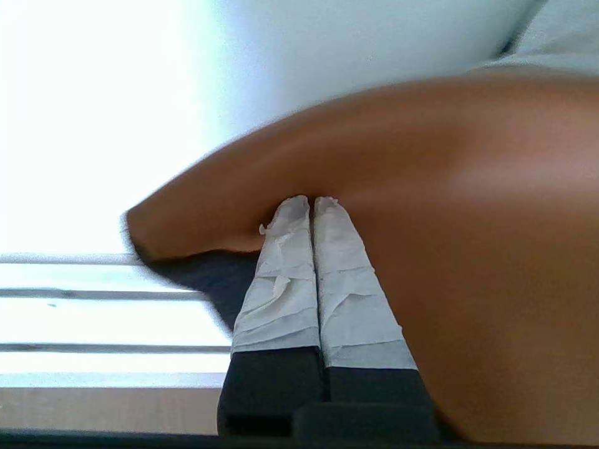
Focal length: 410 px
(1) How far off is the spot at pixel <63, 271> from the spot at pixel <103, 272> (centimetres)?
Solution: 2.8 cm
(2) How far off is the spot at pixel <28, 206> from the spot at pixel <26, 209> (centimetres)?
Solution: 0.3 cm
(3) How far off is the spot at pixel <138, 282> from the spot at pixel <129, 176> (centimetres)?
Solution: 7.8 cm
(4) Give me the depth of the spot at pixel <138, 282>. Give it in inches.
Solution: 11.2 in
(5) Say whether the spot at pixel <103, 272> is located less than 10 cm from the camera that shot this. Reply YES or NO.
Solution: NO
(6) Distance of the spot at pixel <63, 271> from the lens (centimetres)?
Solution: 27.9 cm
